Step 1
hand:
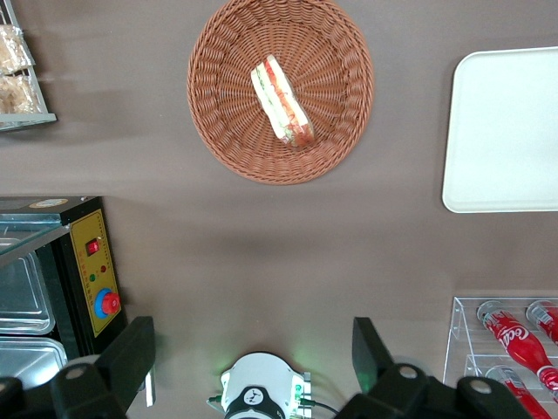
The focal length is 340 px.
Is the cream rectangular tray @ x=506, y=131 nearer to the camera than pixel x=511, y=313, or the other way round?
It's the cream rectangular tray @ x=506, y=131.
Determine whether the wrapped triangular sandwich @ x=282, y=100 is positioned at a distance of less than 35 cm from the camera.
no
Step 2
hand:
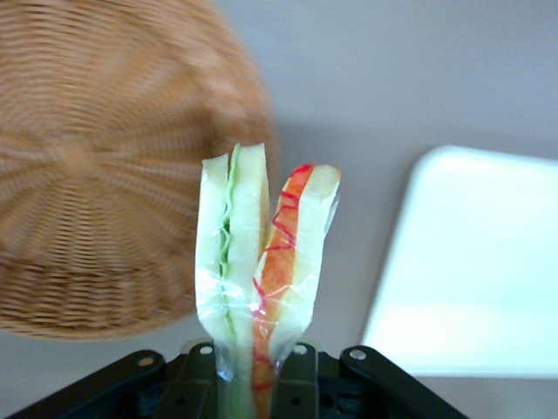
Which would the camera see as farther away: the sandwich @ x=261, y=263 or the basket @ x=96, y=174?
The basket is more distant.
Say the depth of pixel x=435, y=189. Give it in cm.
Estimated at 32.2 cm.
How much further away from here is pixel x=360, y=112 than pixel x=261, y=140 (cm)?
Something like 4.8 cm.
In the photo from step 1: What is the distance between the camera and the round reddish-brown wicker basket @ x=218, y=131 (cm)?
Roughly 58.3 cm from the viewpoint.
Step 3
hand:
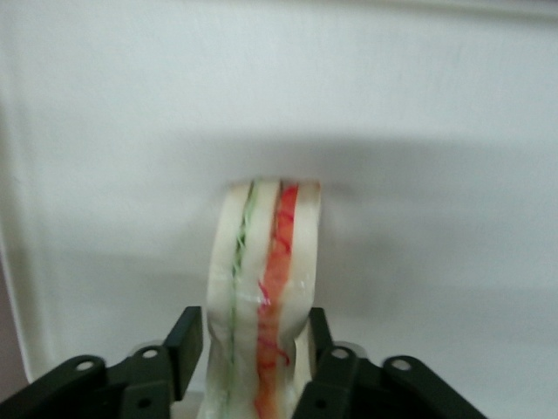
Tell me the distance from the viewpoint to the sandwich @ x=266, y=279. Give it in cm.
About 14.4 cm.
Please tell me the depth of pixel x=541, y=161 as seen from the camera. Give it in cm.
Looks like 17.4 cm.
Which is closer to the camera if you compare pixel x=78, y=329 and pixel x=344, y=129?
Pixel x=344, y=129 is closest.
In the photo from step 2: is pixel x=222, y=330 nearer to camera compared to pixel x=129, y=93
yes
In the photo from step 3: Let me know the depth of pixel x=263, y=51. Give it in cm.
About 16.0 cm.
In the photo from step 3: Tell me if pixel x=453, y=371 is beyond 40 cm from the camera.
no
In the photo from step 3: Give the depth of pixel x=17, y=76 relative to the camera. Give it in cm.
Somewhere near 16.7 cm.
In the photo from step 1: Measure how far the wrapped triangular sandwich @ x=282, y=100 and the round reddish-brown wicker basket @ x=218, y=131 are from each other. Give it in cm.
My estimate is 14.4 cm.
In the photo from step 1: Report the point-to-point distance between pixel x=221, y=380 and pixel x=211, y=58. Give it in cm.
Just about 66.2 cm.
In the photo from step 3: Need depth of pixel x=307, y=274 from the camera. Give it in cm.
14.7 cm from the camera.
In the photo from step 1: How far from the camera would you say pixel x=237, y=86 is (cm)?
Approximately 57.1 cm.
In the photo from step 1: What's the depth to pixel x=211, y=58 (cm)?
I'd say 54.4 cm.
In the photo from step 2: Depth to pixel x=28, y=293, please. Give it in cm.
Pixel x=28, y=293 sits about 27.6 cm away.
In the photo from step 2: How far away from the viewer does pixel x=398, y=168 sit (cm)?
Approximately 30.9 cm.
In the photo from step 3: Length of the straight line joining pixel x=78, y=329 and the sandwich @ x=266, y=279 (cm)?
Estimated: 15.2 cm.
